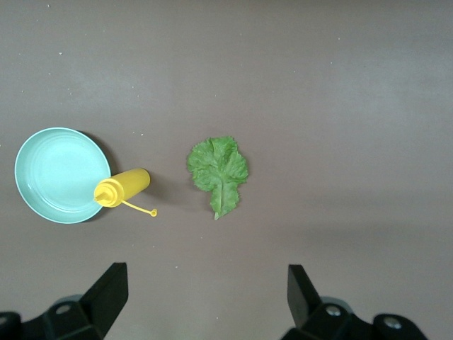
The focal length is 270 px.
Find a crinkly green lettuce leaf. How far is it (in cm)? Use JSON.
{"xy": [218, 171], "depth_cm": 54.9}
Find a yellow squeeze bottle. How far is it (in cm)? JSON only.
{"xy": [124, 187], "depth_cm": 45.2}
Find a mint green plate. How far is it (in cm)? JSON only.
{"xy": [60, 175], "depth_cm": 56.8}
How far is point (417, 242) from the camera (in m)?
0.572
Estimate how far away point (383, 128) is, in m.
0.540
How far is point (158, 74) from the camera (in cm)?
53.8
